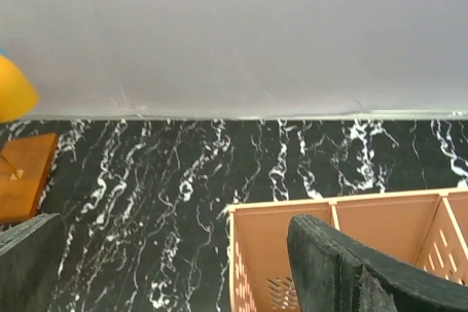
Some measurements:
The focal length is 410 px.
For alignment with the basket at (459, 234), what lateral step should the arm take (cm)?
19.3 centimetres to the right
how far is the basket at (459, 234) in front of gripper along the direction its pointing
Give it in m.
0.061 metres
